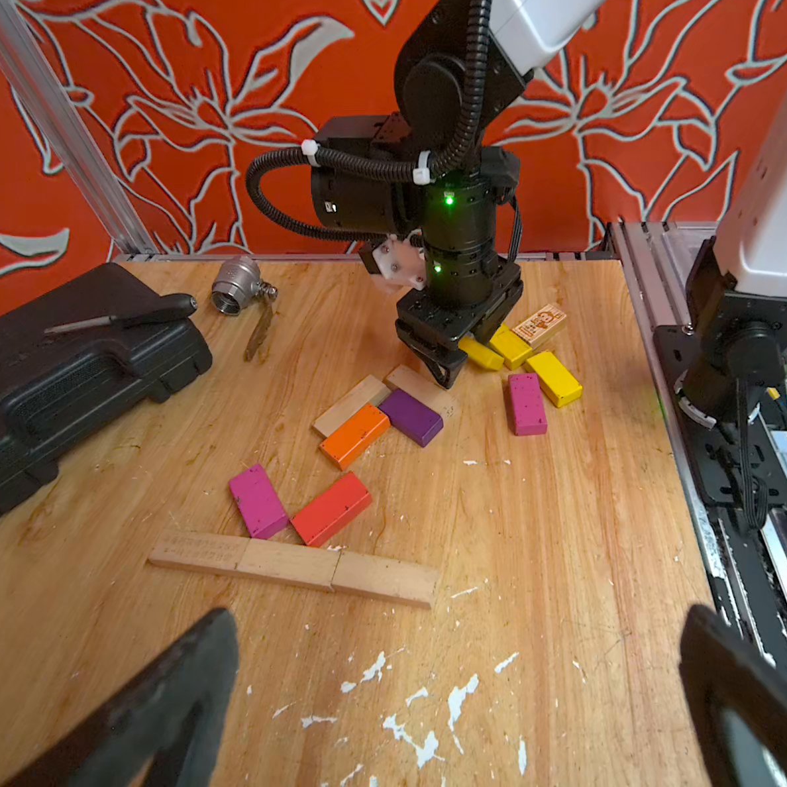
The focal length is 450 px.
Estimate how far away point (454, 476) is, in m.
0.397
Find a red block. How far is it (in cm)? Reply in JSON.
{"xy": [324, 517], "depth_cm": 36.2}
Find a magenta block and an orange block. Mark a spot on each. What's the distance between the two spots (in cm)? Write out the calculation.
Magenta block: at (526, 413), depth ~ 41.8 cm
Orange block: at (359, 432), depth ~ 41.6 cm
Difference in the image plane ~ 15.7 cm
Depth difference = 41.8 - 41.6 = 0.2 cm
Distance = sqrt(difference in the image plane**2 + depth difference**2) = sqrt(15.7**2 + 0.2**2) = 15.7 cm
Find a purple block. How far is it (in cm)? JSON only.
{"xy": [262, 509], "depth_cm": 37.0}
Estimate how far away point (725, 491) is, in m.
0.373
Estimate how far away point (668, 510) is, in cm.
36.5
